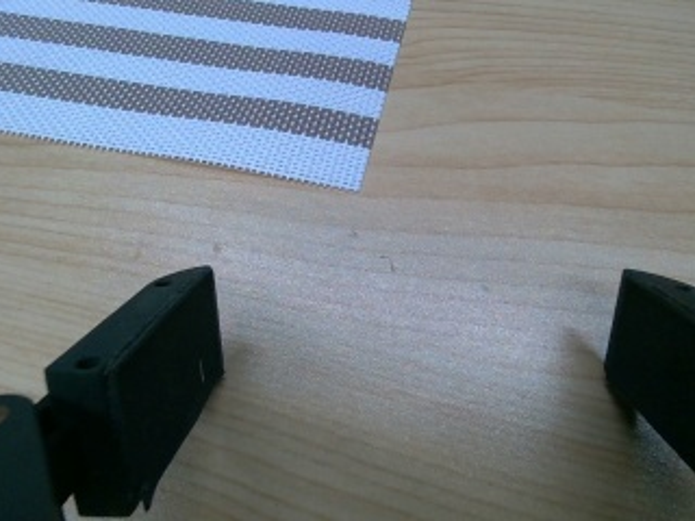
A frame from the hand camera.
Prompt: Work out how far the surface at <643, 46> is from the camera's viewpoint. No need to be exact.
Response: 145 millimeters

Prompt: How far is the surface at <111, 72> from where the picture was taken? No need to be exact.
Response: 148 millimeters

Prompt: Which has the larger depth value, the surface at <118, 133> or the surface at <489, 250>?
Response: the surface at <118, 133>

Prompt: Tell me which of the surface at <298, 94> and the surface at <641, 300> is more distant from the lens.
Response: the surface at <298, 94>

Prompt: Estimate how far from the lens the surface at <652, 142> is. No need to be exact.
Response: 127 millimeters

Prompt: What is the distance between the surface at <118, 133> and the surface at <111, 72>, measured point to point? No need to be exact.
Response: 26 millimeters

Prompt: Estimate the distance that separates the surface at <652, 142> and the surface at <298, 94>. No need to be exact.
Response: 102 millimeters

